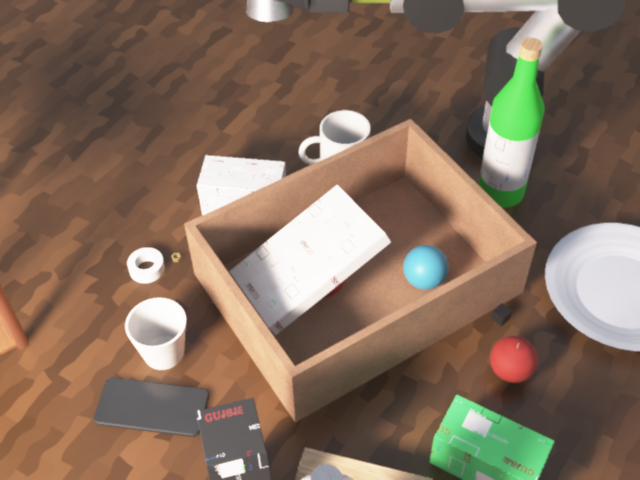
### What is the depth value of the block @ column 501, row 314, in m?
The camera is 1.28 m from the block @ column 501, row 314.

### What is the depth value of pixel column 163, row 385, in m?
The camera is 1.23 m from pixel column 163, row 385.

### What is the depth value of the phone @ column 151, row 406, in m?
The camera is 1.21 m from the phone @ column 151, row 406.

